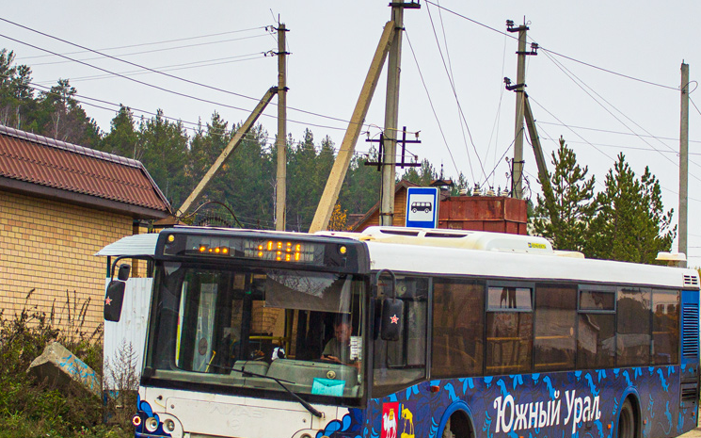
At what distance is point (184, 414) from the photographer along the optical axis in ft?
39.4

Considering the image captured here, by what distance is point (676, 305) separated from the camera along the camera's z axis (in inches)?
740

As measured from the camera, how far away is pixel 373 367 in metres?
11.9

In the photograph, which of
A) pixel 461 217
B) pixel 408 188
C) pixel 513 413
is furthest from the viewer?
pixel 461 217

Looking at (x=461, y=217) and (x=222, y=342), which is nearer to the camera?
(x=222, y=342)

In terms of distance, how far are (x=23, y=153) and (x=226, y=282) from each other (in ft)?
24.3

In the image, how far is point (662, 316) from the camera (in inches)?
721

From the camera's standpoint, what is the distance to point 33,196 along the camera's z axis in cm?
1874

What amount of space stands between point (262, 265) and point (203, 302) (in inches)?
27.5

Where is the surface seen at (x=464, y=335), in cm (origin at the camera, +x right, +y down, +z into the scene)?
(124, 127, 1349)

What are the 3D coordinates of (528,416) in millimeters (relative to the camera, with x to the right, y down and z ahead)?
(2116, 2346, 14750)

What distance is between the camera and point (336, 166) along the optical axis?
2514 cm

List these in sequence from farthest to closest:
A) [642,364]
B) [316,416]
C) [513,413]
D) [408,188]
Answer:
[408,188] > [642,364] > [513,413] > [316,416]

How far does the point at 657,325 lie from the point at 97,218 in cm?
904

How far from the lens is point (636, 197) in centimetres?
3678

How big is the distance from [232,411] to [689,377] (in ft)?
32.4

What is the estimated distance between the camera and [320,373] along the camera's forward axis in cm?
1174

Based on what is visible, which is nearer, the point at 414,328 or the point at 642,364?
the point at 414,328

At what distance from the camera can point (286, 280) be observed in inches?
472

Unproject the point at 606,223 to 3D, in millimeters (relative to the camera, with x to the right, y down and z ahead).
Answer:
(7392, 135, 35522)

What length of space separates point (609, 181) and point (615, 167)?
741 mm

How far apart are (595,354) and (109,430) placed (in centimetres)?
632

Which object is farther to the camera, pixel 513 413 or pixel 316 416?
pixel 513 413
